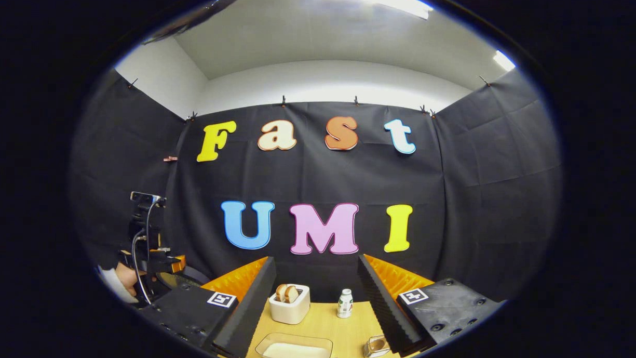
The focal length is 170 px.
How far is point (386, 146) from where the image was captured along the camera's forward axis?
3.310 ft

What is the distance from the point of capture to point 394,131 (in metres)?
1.053

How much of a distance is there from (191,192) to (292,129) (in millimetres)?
807

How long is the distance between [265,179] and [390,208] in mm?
740

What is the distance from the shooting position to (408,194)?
2.958 feet

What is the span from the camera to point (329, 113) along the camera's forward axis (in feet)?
3.635

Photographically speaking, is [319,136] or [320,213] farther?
[319,136]

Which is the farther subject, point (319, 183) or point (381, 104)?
point (381, 104)

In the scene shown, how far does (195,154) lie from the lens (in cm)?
93.3

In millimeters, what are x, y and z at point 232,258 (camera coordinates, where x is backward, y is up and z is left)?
(-794, -529, 501)

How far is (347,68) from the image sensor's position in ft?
4.853

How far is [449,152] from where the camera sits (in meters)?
0.919

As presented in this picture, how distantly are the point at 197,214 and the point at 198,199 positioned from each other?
110 mm

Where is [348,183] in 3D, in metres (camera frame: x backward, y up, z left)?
(-0.927, -0.026, -0.171)

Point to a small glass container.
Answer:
(376, 346)

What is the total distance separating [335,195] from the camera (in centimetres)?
90.5

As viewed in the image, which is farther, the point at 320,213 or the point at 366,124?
the point at 366,124

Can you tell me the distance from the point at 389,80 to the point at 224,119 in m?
1.721
